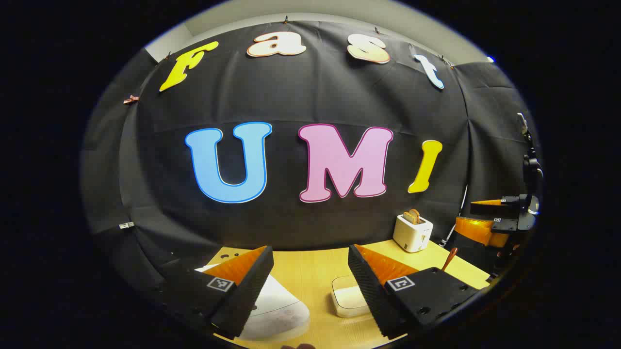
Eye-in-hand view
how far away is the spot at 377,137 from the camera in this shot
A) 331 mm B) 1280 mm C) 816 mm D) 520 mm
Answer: D
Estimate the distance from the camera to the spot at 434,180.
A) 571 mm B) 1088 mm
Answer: A
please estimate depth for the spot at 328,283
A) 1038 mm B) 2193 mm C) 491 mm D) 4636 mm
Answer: C
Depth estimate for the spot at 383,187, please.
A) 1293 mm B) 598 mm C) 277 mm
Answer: B
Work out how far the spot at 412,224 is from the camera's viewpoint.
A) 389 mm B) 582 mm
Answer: B
